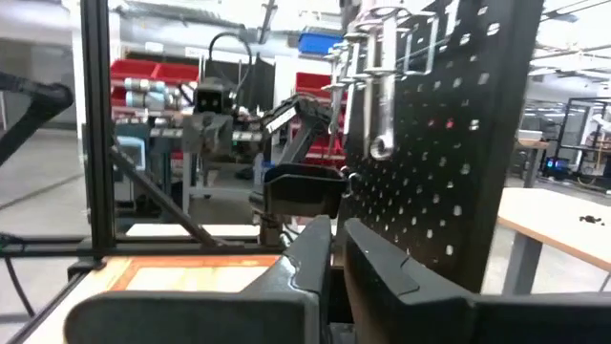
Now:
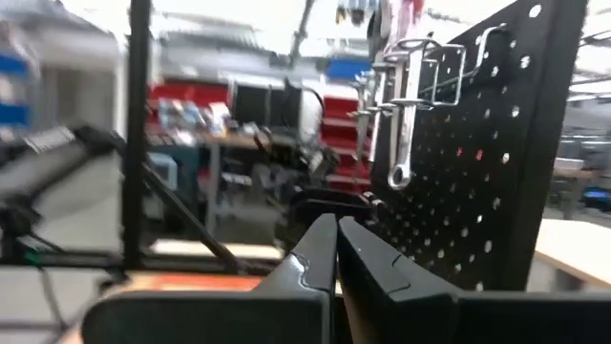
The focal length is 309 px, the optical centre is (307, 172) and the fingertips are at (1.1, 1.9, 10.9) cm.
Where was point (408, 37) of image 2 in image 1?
[380, 5]
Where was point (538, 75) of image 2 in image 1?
[506, 41]
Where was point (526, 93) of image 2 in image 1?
[494, 60]
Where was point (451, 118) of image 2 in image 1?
[422, 88]
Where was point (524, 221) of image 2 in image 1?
[490, 187]
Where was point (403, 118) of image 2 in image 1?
[379, 88]
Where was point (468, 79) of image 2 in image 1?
[439, 48]
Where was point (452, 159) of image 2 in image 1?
[423, 128]
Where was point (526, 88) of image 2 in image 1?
[494, 55]
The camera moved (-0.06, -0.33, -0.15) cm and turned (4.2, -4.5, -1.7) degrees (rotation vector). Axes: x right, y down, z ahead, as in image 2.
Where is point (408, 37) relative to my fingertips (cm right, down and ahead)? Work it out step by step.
In image 1: (380, 5)
Lens distortion: small
Without the rotation = (380, 5) rotated by (-4.2, 4.5, 1.7) degrees = (408, 32)
Disparity in y = 32 - 37 = -5 px, too small to triangulate
Estimated depth ≈ 22.6 cm
Right of the camera ≈ 7.5 cm
Down from the camera ≈ -10.0 cm
Offset = (right, down, depth) - fingertips = (7.5, -10.0, 22.6) - (1.1, 1.9, 10.9) = (6.4, -11.9, 11.7) cm
Between the fingers? no
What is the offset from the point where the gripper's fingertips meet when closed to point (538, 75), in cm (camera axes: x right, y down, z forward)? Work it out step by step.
In image 1: (506, 41)
Lens distortion: small
Without the rotation = (506, 41) rotated by (-4.2, 4.5, 1.7) degrees = (540, 67)
Disparity in y = 67 - 75 = -8 px, too small to triangulate
Estimated depth ≈ 15.1 cm
Right of the camera ≈ 11.5 cm
Down from the camera ≈ -4.9 cm
Offset = (right, down, depth) - fingertips = (11.5, -4.9, 15.1) - (1.1, 1.9, 10.9) = (10.4, -6.8, 4.2) cm
Between the fingers? no
